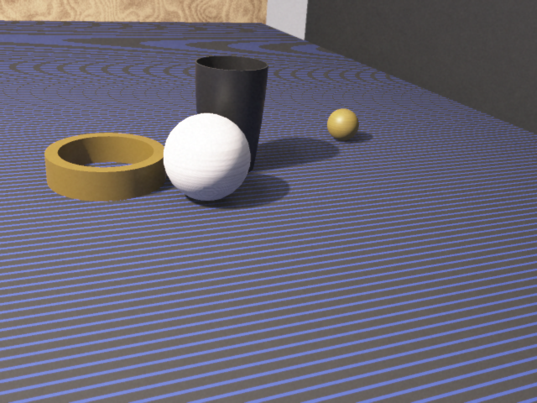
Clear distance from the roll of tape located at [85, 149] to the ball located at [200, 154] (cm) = 0.9
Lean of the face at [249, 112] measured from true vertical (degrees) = 4
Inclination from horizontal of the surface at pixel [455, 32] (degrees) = 90
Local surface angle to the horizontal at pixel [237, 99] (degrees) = 87
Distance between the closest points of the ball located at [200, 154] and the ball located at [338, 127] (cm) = 16.3
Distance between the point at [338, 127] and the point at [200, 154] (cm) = 22.4
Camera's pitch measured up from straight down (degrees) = 66
